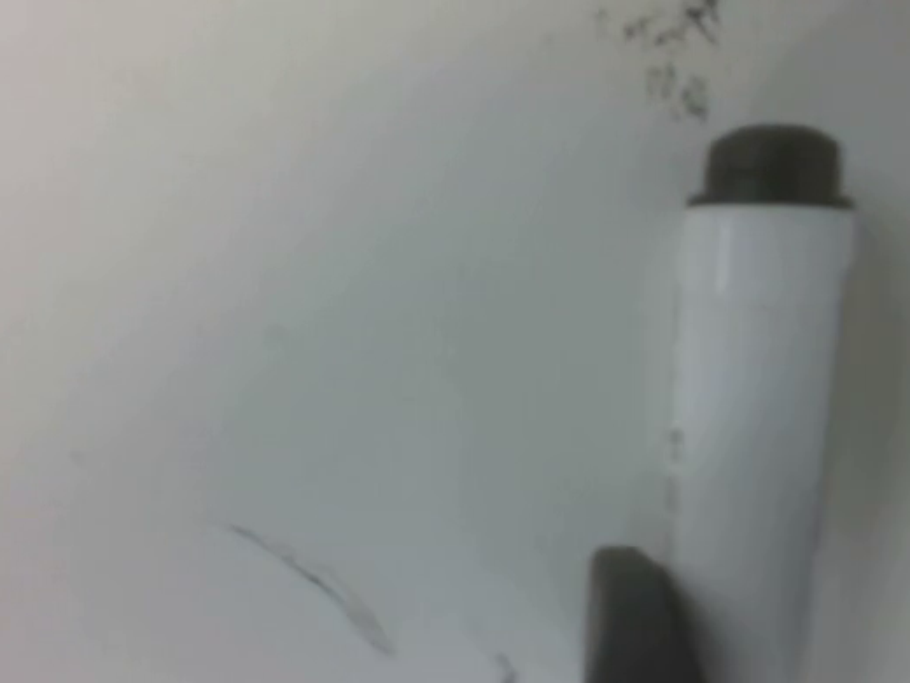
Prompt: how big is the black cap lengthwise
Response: about 13 millimetres

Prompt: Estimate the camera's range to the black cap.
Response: about 108 millimetres

